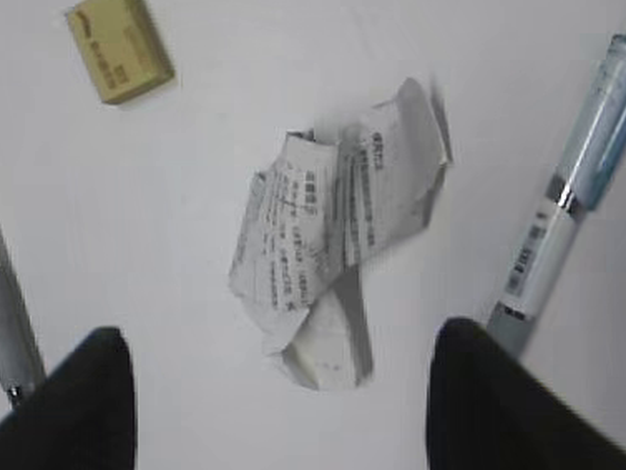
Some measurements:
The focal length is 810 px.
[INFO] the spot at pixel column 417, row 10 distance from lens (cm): 24
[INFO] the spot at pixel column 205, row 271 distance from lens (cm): 26
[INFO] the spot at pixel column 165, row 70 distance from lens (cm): 25
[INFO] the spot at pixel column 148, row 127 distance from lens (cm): 26
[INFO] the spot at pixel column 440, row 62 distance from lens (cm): 24
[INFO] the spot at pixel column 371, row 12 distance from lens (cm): 24
